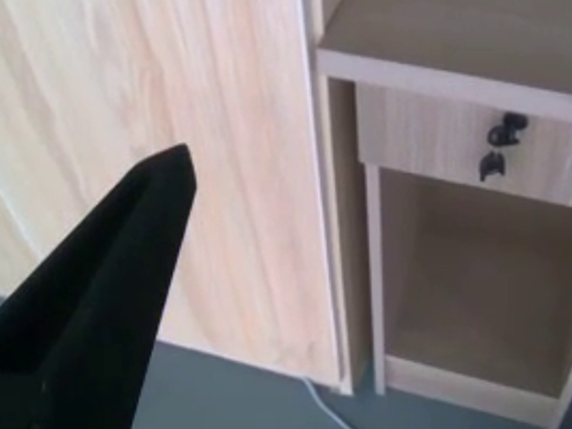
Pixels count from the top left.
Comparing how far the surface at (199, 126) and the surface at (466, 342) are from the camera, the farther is the surface at (466, 342).
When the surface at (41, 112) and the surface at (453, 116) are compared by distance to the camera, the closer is the surface at (453, 116).
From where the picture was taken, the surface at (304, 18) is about 0.516 meters away.
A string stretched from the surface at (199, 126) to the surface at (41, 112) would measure 0.165 meters.
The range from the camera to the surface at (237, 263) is 0.781 meters.
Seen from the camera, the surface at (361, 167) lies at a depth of 0.690 meters.
